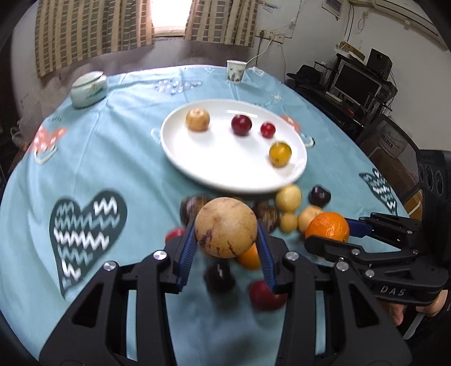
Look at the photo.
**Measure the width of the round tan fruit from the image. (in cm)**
3.9 cm

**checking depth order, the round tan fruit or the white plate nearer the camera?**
The round tan fruit

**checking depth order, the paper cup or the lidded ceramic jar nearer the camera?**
The lidded ceramic jar

